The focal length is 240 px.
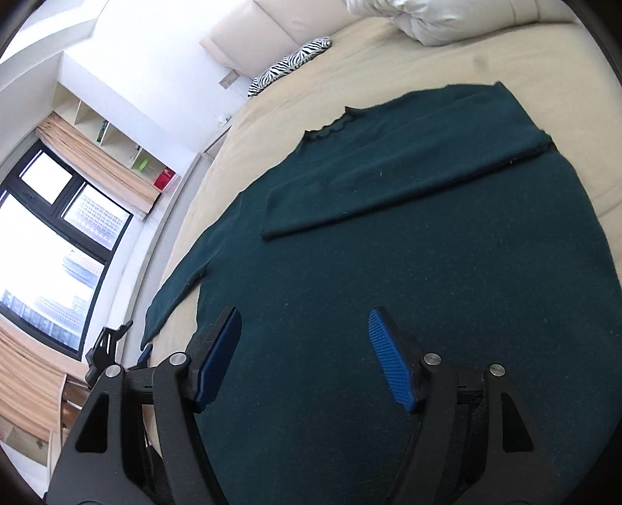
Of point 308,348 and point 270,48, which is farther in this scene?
point 270,48

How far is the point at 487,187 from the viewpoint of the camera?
6.45 inches

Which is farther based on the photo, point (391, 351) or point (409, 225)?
point (409, 225)

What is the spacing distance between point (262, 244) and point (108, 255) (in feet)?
7.36

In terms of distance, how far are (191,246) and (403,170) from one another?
0.48 metres

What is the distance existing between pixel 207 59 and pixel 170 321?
6.195ft

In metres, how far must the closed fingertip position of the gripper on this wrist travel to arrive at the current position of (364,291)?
0.08

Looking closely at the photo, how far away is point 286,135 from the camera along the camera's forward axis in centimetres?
49.5

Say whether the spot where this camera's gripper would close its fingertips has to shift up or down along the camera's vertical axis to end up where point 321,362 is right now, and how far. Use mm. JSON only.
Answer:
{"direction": "down", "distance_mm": 54}

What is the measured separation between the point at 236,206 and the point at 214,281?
0.517 ft

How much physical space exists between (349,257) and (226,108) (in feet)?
6.55

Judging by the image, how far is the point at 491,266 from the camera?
0.452ft

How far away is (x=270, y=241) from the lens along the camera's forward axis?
0.31 metres

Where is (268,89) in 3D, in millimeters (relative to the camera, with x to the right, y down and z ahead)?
(-194, -844, 1052)

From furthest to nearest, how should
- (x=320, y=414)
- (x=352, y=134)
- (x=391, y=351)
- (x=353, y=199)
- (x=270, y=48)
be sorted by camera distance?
(x=270, y=48)
(x=352, y=134)
(x=353, y=199)
(x=320, y=414)
(x=391, y=351)

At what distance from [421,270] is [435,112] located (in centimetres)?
21.6

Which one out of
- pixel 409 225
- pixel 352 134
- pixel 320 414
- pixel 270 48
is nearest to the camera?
pixel 320 414

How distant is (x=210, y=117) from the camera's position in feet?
5.59

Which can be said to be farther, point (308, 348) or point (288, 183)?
point (288, 183)

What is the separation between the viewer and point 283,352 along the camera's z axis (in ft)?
0.71

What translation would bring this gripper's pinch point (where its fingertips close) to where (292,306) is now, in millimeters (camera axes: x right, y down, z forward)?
(-15, 17, 109)

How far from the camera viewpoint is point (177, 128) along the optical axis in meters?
1.57

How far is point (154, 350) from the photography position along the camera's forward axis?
415 millimetres

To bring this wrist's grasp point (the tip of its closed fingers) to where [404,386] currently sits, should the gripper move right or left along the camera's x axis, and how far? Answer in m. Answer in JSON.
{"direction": "right", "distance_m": 0.032}

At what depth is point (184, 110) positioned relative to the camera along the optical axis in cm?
159.6

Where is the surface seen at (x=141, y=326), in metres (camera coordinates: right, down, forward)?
(-0.738, 0.328, 0.878)

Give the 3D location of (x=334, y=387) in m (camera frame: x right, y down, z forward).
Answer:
(0.022, 0.105, 0.169)
